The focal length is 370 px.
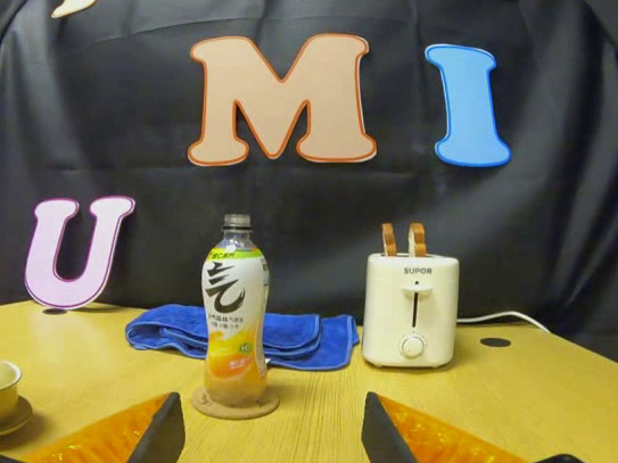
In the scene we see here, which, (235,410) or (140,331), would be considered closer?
(235,410)

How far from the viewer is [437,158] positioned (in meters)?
0.599

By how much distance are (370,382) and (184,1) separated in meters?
0.933

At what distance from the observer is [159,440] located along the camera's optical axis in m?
0.095

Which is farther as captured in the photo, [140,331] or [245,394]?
[140,331]

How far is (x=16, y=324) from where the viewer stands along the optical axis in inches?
18.73

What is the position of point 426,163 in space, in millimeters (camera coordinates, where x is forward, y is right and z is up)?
(601, 207, 136)

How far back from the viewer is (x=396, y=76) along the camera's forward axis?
60.2cm

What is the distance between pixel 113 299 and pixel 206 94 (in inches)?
21.08

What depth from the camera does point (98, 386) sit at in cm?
31.6

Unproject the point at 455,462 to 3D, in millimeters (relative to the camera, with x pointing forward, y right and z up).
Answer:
(82, 47, -79)

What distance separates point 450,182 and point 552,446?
50.1cm

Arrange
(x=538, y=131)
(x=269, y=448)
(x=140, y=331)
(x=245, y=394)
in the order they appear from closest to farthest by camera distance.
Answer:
(x=269, y=448)
(x=245, y=394)
(x=140, y=331)
(x=538, y=131)

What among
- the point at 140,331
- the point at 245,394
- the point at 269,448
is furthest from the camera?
the point at 140,331

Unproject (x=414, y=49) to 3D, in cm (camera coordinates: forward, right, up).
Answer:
(59.8, 21.1, 40.1)

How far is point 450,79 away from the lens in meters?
0.587

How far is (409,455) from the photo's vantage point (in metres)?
0.087

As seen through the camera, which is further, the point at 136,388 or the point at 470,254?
the point at 470,254

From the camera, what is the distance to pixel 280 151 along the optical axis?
24.38 inches

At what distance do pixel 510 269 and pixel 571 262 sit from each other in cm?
15.0

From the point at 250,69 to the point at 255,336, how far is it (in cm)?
55.5

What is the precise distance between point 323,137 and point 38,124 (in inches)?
27.18

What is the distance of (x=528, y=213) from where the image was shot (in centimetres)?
58.9
